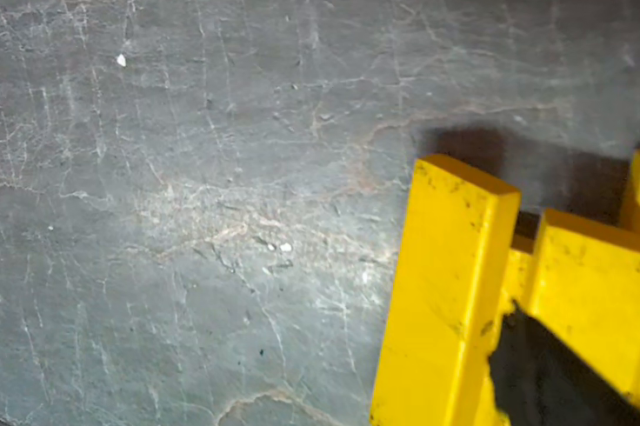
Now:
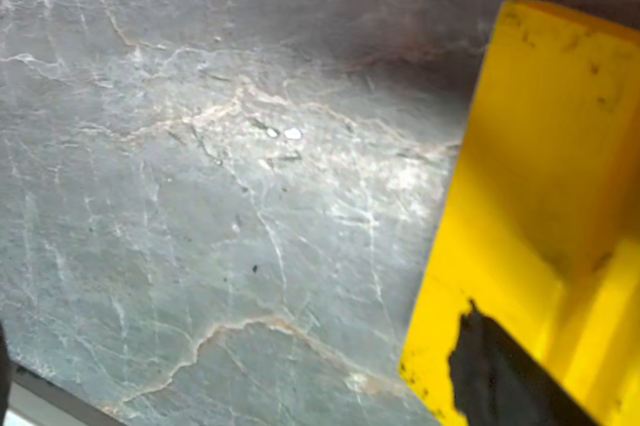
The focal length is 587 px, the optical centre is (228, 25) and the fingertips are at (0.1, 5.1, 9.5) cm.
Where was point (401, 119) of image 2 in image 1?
[359, 235]
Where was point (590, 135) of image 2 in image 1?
[469, 246]
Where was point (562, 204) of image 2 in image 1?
[458, 291]
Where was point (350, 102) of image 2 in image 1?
[325, 223]
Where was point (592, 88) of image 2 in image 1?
[467, 216]
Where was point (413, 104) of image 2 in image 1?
[367, 224]
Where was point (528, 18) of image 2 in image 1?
[430, 170]
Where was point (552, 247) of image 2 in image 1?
[455, 320]
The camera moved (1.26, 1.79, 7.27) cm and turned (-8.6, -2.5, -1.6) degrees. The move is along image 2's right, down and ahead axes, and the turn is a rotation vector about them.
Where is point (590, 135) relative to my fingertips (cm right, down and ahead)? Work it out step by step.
Same point in image 1: (469, 246)
Lens distortion: small
Corrected for the turn = (469, 246) rotated by (8.6, 2.5, 1.6) degrees = (483, 160)
Disparity in x = 483 - 590 = -107 px
Pixels from centre = 483 - 228 = 255 px
Depth = (focal length * move right - pixels from centre * move ahead) / disparity = (587 * 1.26 - 255 * 7.27) / (-107) = (739.62 - 1853.85) / (-107) = -1114.23 / (-107) = 10.4 cm
Right of the camera = (x - centre x) * depth / focal length = (590 - 228) * 10.4 / 587 = 6.4 cm
Down from the camera = (y - centre y) * depth / focal length = (135 - 25) * 10.4 / 587 = 1.9 cm
From the fingertips = (right, down, depth) - fingertips = (6.4, 1.9, 10.4) - (0.1, 5.1, 9.5) = (6.3, -3.2, 0.9) cm
Would closing now pinch that exact spot? no
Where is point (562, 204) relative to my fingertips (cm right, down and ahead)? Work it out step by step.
Same point in image 1: (458, 291)
Lens distortion: small
Corrected for the turn = (458, 291) rotated by (8.6, 2.5, 1.6) degrees = (468, 201)
Disparity in x = 468 - 562 = -94 px
Pixels from centre = 468 - 228 = 240 px
Depth = (focal length * move right - pixels from centre * move ahead) / disparity = (587 * 1.26 - 240 * 7.27) / (-94) = (739.62 - 1744.8) / (-94) = -1005.18 / (-94) = 10.7 cm
Right of the camera: about 6.1 cm
Down from the camera: about 3.0 cm
From the fingertips = (right, down, depth) - fingertips = (6.1, 3.0, 10.7) - (0.1, 5.1, 9.5) = (6.0, -2.1, 1.2) cm
Would closing now pinch that exact spot? no
